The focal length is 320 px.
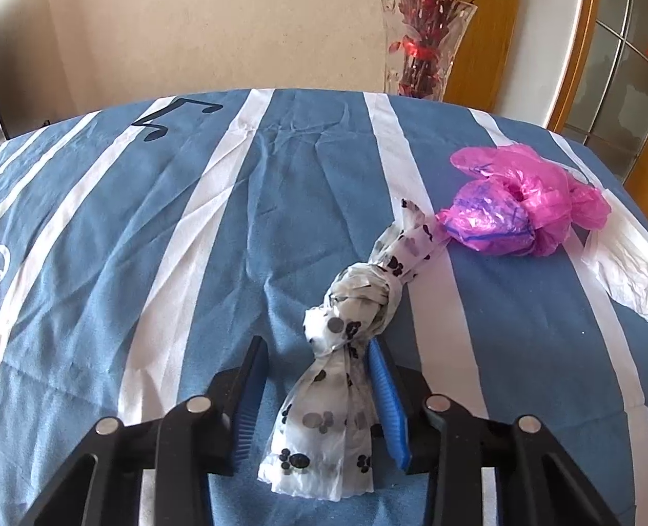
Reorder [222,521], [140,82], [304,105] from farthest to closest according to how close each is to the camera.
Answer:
[140,82] → [304,105] → [222,521]

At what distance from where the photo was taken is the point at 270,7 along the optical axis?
0.516 meters

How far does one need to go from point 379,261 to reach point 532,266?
4.19 inches

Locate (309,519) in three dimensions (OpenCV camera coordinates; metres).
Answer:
(-0.005, 0.091, 0.084)

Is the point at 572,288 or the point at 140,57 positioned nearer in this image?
the point at 572,288

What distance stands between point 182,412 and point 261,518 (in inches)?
2.24

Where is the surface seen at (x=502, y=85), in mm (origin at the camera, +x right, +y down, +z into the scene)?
(461, -461, 621)

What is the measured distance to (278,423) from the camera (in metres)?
0.103

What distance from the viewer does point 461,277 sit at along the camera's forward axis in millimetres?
159

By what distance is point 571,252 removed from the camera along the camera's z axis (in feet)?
0.584

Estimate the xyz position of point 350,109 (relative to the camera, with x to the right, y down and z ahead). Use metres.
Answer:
(0.028, -0.158, 0.296)

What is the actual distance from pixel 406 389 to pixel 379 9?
0.739 meters

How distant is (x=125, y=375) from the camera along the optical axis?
0.375 feet

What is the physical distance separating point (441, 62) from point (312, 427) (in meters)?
0.454

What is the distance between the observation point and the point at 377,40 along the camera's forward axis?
0.576 metres

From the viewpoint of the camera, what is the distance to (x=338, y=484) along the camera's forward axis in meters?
0.088

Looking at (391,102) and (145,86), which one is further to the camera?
(145,86)

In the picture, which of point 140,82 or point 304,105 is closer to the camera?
point 304,105

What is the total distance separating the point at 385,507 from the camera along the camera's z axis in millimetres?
88

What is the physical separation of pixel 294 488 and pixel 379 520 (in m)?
0.035

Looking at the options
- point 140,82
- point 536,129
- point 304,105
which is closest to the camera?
point 304,105

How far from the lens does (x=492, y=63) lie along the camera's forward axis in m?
0.566

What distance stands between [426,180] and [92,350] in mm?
236
